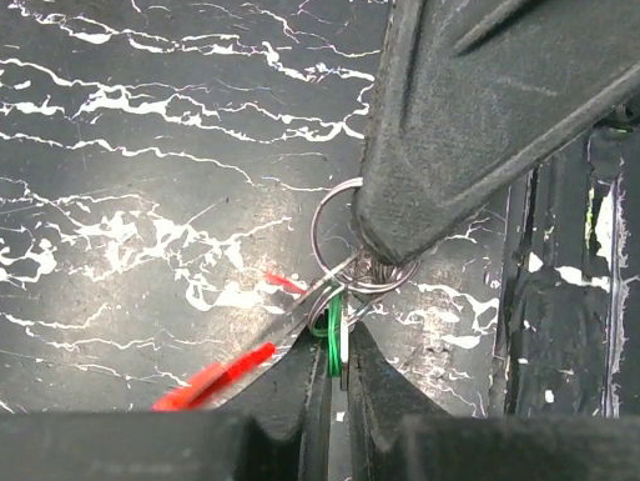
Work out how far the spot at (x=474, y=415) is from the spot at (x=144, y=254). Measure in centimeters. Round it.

25 cm

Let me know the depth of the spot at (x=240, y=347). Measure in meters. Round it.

0.33 m

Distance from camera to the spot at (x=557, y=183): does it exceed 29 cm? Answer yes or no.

Yes

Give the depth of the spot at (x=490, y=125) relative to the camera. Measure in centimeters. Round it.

8 cm

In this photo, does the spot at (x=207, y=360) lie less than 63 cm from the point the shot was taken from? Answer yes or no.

Yes

